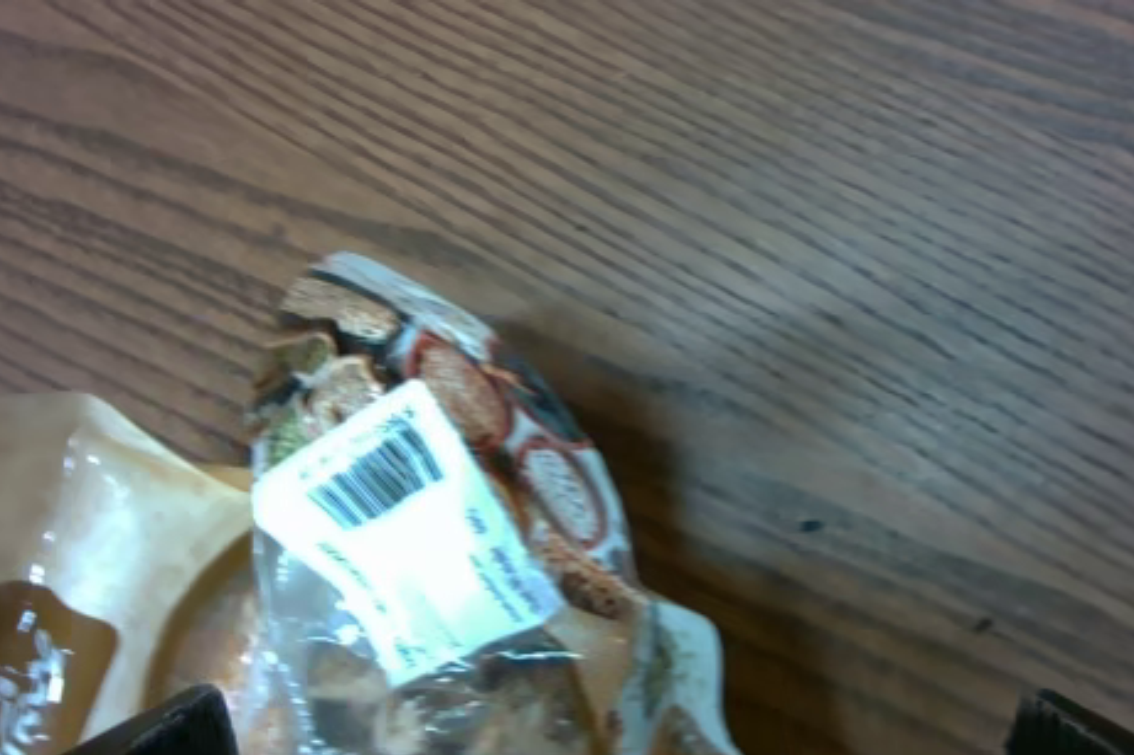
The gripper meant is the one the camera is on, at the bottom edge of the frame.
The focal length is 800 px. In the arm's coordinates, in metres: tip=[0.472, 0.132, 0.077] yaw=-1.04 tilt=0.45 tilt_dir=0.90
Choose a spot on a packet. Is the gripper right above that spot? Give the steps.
Packet: at (500, 684)
Where the gripper would land: (664, 629)
Error right in the picture ≈ -0.027 m
Error up in the picture ≈ -0.008 m
Picture right, in the arm's axes = (cos(yaw), sin(yaw)) = (cos(-1.04), sin(-1.04)) = (0.506, -0.862)
Picture up, in the arm's axes = (-sin(yaw), cos(yaw)) = (0.862, 0.506)
Move = error right × picture right + error up × picture up = -0.027 × (0.506, -0.862) + (-0.008) × (0.862, 0.506) = (-0.021, 0.019) m
Goal = tip + move = (0.472, 0.132) + (-0.021, 0.019) = (0.451, 0.151) m
Distance to move = √((-0.021)² + 0.019²) = 0.028 m
Lined up (within 0.02 m)? 0.028 ≥ 0.02, so no
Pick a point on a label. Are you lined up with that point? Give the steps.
Label: at (380, 505)
Where the gripper would land: (664, 629)
Error right in the picture ≈ -0.046 m
Error up in the picture ≈ 0.023 m
Picture right, in the arm's axes = (cos(yaw), sin(yaw)) = (cos(-1.04), sin(-1.04)) = (0.506, -0.862)
Picture up, in the arm's axes = (-sin(yaw), cos(yaw)) = (0.862, 0.506)
Move = error right × picture right + error up × picture up = -0.046 × (0.506, -0.862) + 0.023 × (0.862, 0.506) = (-0.003, 0.051) m
Goal = tip + move = (0.472, 0.132) + (-0.003, 0.051) = (0.469, 0.183) m
Distance to move = √((-0.003)² + 0.051²) = 0.051 m
Lined up (within 0.02 m)? 0.051 ≥ 0.02, so no
